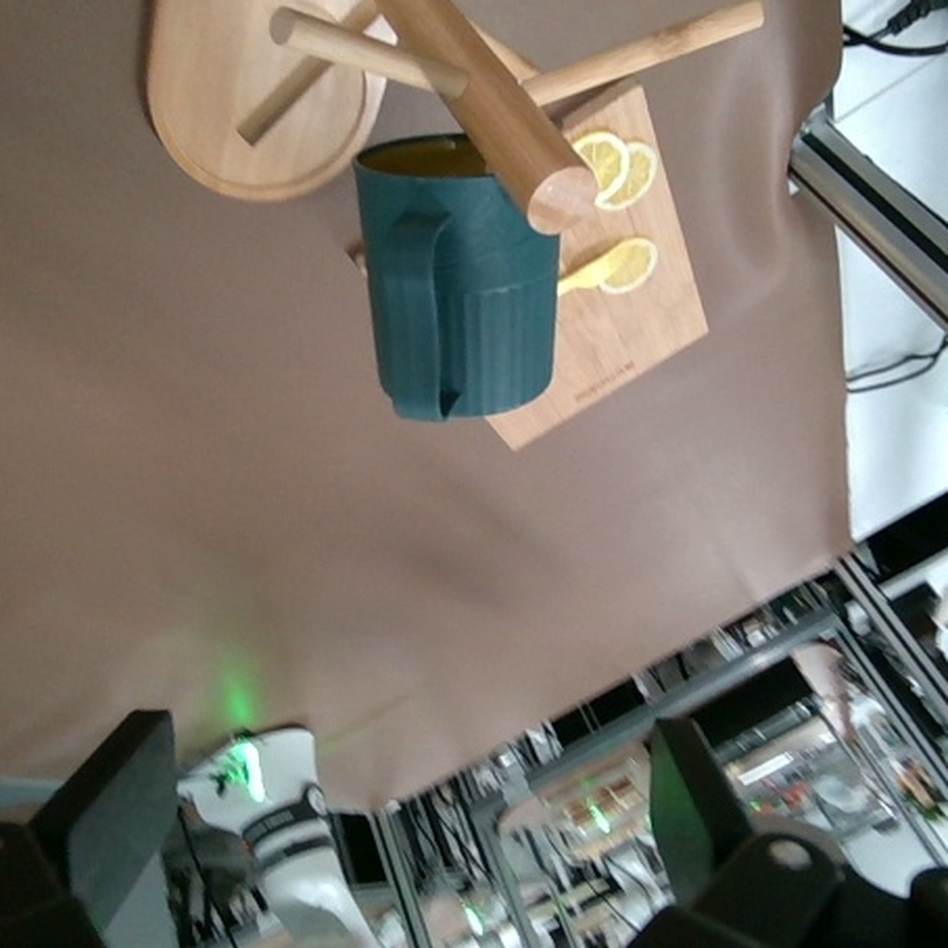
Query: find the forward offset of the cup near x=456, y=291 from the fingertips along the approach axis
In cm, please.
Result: 13.7 centimetres forward.
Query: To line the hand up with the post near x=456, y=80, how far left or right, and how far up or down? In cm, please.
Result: Just 0.7 centimetres to the right and 17.7 centimetres up.
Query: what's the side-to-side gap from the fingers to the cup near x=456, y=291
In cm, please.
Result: Looks like 0.7 centimetres to the right.
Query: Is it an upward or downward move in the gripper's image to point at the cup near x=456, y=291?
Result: Up, as the camera sees it.
